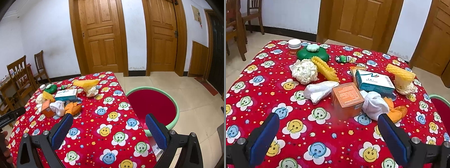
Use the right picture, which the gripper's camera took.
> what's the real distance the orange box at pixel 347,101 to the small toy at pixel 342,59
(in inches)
7.6
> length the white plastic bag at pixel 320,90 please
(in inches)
2.5
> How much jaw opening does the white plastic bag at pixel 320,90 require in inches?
1.3
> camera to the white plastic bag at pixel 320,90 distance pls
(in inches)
9.8
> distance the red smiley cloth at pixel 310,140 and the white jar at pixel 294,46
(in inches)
10.8
